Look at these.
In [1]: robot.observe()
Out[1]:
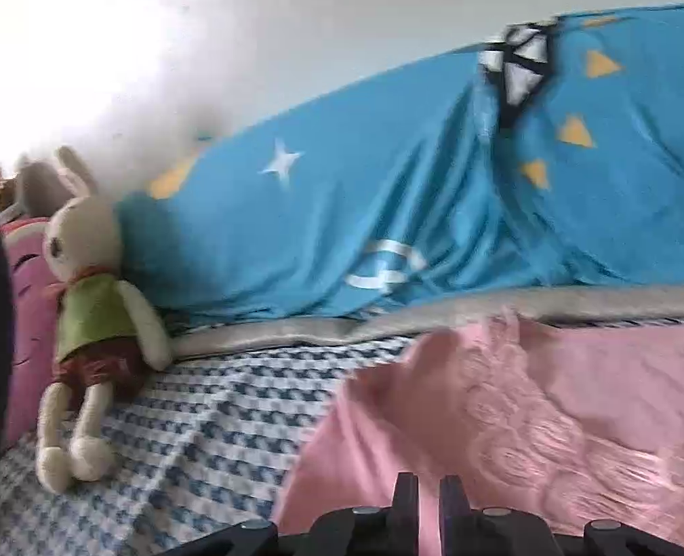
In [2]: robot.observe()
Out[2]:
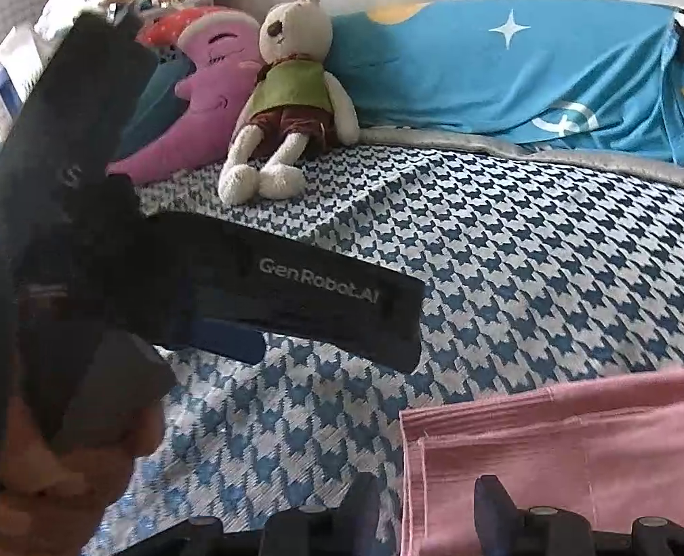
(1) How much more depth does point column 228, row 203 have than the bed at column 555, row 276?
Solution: The gap is 233 mm.
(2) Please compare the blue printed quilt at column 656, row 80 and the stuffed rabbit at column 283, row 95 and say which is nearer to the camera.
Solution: The closer one is the blue printed quilt.
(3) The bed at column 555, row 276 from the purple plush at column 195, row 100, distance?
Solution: Approximately 584 mm.
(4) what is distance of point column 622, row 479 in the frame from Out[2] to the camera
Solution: That's 167 mm.
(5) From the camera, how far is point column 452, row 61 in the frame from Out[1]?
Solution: Approximately 327 mm.
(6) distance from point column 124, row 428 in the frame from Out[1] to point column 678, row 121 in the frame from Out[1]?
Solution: About 502 mm apart.
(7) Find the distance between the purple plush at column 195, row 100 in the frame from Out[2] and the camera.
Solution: Estimated at 689 mm.
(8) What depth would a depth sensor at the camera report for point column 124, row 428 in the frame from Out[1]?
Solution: Close to 445 mm.
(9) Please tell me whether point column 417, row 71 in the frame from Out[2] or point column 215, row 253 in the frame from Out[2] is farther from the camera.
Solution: Looks like point column 417, row 71 in the frame from Out[2].
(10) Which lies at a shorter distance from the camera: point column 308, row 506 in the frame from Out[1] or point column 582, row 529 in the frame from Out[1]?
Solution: point column 582, row 529 in the frame from Out[1]
